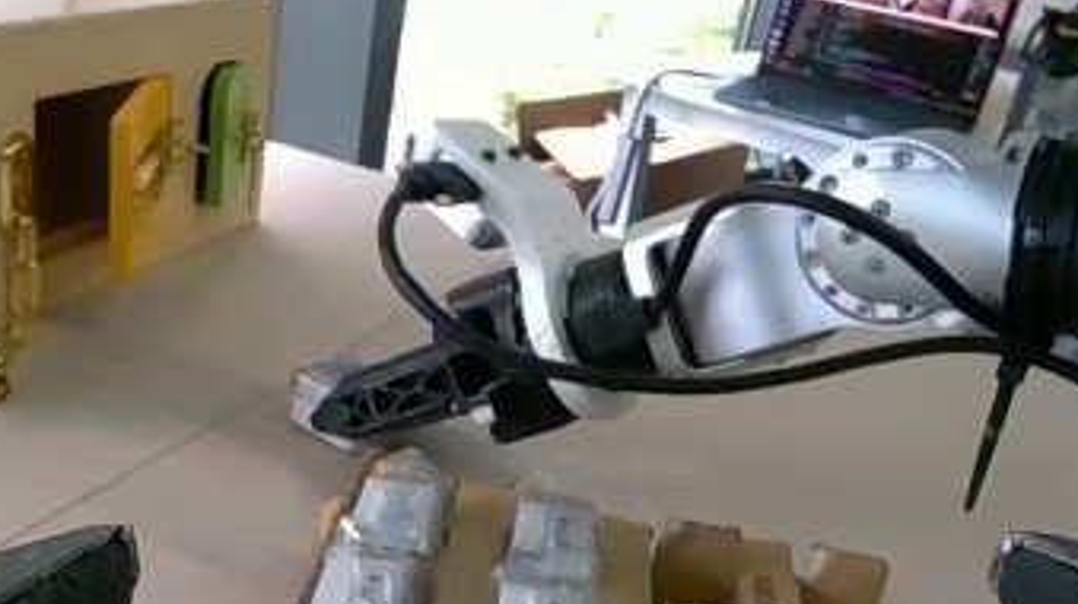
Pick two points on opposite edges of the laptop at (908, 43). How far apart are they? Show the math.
True size ≈ 27.1 cm
Opposite edges: (780, 7), (997, 69)
Apparent size = √((997 - 780)² + (69 - 7)²) = 226 px
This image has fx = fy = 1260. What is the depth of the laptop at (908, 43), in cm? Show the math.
Distance = focal length · true size / apparent size = 1260 · 27.1 / 226 = 151.1 cm
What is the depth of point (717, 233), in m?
0.37
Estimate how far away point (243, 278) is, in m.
0.63
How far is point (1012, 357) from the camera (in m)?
0.34
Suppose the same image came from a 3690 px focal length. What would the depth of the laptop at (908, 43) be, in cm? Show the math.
Distance = focal length · true size / apparent size = 3690 · 27.1 / 226 = 442.5 cm
